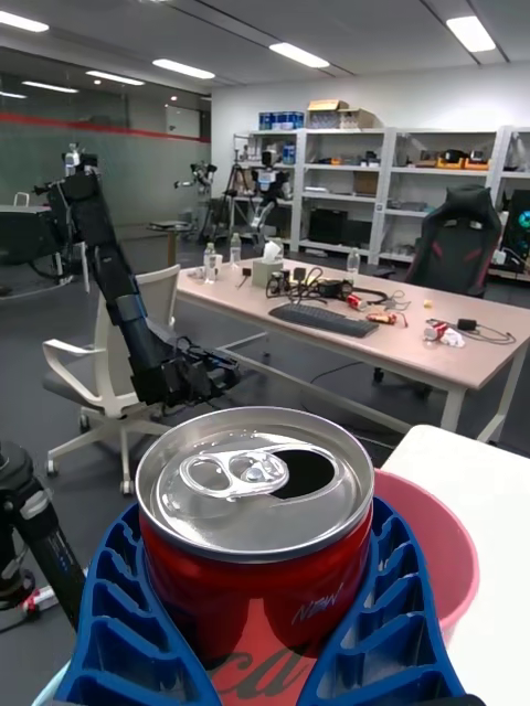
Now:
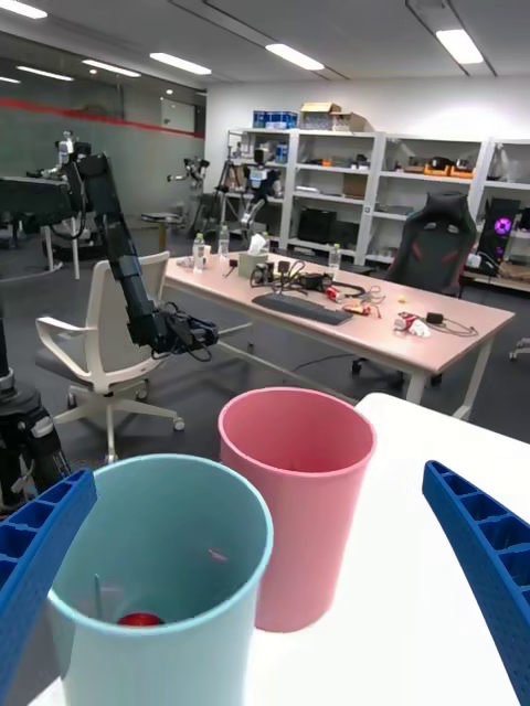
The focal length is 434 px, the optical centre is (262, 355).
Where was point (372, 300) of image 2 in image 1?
[396, 307]
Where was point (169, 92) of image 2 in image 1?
[173, 98]
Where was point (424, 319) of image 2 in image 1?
[456, 326]
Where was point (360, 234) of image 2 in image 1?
[373, 232]
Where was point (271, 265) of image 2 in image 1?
[286, 273]
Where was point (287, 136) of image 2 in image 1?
[294, 136]
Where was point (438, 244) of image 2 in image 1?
[461, 242]
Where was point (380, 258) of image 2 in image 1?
[394, 256]
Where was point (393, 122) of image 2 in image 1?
[403, 117]
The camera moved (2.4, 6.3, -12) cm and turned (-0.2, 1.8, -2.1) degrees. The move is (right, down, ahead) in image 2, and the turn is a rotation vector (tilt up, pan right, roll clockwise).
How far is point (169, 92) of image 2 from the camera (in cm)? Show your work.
Match in image 1: (173, 98)
Lens distortion: small
Without the rotation = (173, 98) rotated by (0.2, -1.8, 2.1) degrees = (168, 91)
Shift in x = 168 − 169 = -1 px, too small to triangulate
Depth ≈ 735.6 cm
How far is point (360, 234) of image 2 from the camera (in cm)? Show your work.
Match in image 1: (373, 232)
Lens distortion: small
Without the rotation = (373, 232) rotated by (0.2, -1.8, 2.1) degrees = (363, 235)
Shift in x = 363 − 360 = 3 px, too small to triangulate
Depth ≈ 687.0 cm
